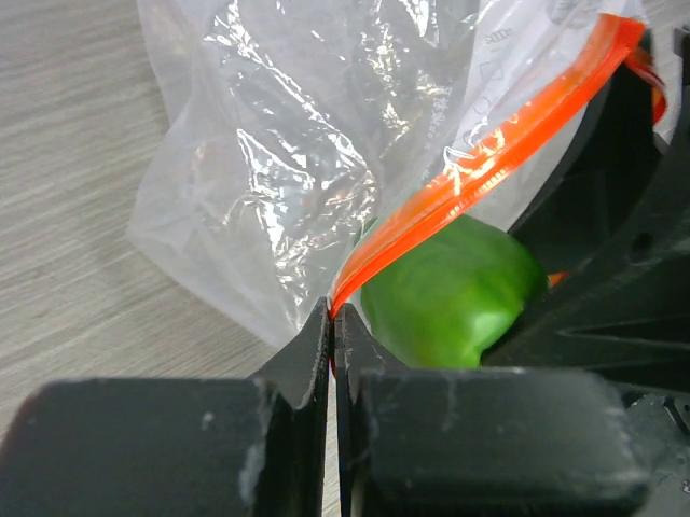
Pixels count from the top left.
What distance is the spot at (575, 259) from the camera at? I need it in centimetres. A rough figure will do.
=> 20 centimetres
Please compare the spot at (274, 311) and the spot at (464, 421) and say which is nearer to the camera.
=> the spot at (464, 421)
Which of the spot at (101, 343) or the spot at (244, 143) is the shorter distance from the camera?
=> the spot at (101, 343)
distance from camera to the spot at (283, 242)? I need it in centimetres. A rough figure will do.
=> 31 centimetres
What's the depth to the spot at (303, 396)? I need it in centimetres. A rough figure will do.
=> 7 centimetres
